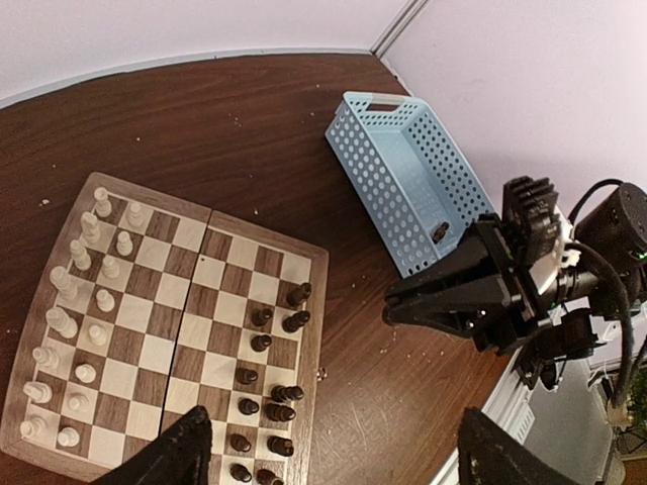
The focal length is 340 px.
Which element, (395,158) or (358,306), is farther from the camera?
(395,158)

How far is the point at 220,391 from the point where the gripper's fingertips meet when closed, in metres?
0.22

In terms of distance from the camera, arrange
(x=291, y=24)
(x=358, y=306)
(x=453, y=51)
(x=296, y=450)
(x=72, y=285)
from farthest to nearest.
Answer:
1. (x=453, y=51)
2. (x=291, y=24)
3. (x=358, y=306)
4. (x=296, y=450)
5. (x=72, y=285)

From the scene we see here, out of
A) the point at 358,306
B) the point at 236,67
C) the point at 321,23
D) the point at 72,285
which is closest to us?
the point at 72,285

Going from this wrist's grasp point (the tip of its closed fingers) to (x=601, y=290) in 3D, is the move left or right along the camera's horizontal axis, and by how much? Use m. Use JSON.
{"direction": "right", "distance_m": 0.245}

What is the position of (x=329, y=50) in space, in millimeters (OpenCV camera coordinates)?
(-8, -444, 658)

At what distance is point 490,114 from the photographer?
2.219ft

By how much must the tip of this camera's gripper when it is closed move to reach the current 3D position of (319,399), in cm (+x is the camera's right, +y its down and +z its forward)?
(-1.5, 10.6, 25.2)

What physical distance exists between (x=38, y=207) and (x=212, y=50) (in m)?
0.39

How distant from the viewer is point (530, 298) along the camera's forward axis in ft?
0.68

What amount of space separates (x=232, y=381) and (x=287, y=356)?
0.204 ft

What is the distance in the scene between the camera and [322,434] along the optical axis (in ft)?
1.08

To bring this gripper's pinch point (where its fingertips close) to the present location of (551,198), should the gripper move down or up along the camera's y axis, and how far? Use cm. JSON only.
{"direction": "up", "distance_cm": 8.1}

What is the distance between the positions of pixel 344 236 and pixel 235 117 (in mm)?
231

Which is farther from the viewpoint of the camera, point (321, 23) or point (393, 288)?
point (321, 23)

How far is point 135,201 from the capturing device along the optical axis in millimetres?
306

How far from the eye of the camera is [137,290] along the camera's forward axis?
27.6 centimetres

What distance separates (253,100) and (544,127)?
59.0cm

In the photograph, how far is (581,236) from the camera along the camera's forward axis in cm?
21.8

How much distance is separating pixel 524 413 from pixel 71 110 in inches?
33.04

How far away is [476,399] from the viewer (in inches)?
17.91

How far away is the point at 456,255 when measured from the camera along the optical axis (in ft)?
0.76

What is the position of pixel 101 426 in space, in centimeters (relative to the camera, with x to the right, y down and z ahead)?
(-19.2, 14.5, 21.2)

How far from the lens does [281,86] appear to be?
523mm

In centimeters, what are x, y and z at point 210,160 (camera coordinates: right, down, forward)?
(-15.4, -11.6, 39.9)

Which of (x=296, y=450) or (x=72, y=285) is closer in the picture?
(x=72, y=285)

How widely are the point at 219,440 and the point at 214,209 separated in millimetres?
248
